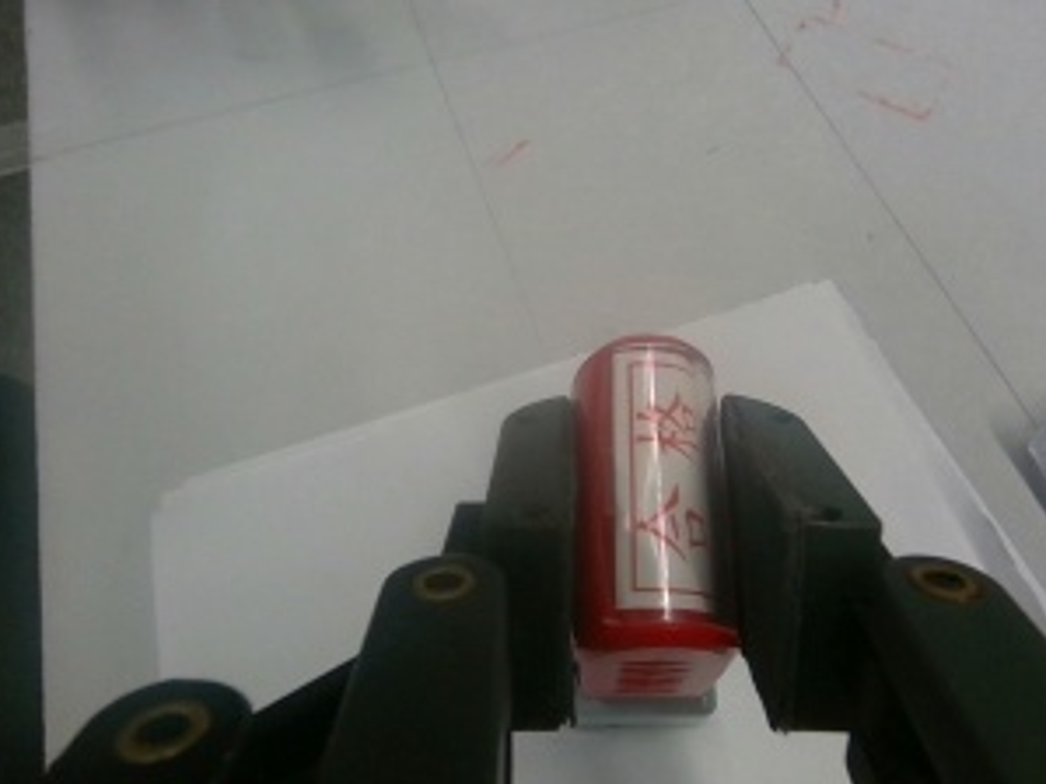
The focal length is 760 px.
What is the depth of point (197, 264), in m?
0.178
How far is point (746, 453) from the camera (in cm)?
8.7
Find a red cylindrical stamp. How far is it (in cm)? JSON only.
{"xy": [655, 635], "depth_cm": 8.2}
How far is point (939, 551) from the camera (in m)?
0.145
